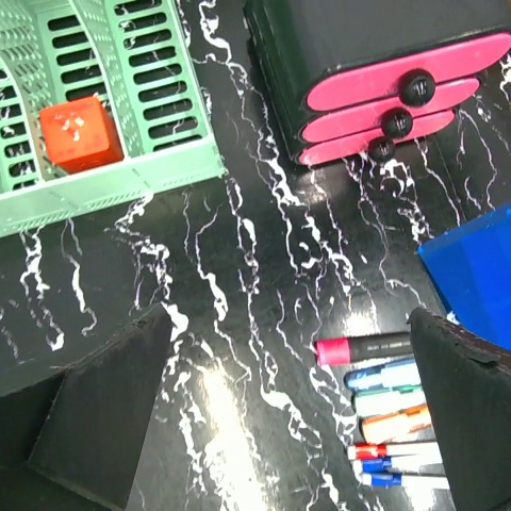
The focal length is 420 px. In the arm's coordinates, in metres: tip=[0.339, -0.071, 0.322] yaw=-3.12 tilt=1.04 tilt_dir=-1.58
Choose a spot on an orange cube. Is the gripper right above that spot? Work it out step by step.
Orange cube: pixel (80, 134)
Where the gripper would land: (278, 325)
Offset right in the picture ≈ -0.201 m
Offset up in the picture ≈ 0.183 m
Picture right, in the arm's axes = (cos(yaw), sin(yaw)) = (cos(-3.12), sin(-3.12)) = (-1.000, -0.022)
Picture up, in the arm's axes = (-sin(yaw), cos(yaw)) = (0.022, -1.000)
Move = offset right * picture right + offset up * picture up = -0.201 * (-1.000, -0.022) + 0.183 * (0.022, -1.000) = (0.205, -0.179) m
Target = tip + move = (0.339, -0.071) + (0.205, -0.179) = (0.544, -0.250) m
Length of the move = sqrt(0.205^2 + (-0.179)^2) = 0.272 m
Lined up (within 0.02 m)? 0.272 >= 0.02, so no
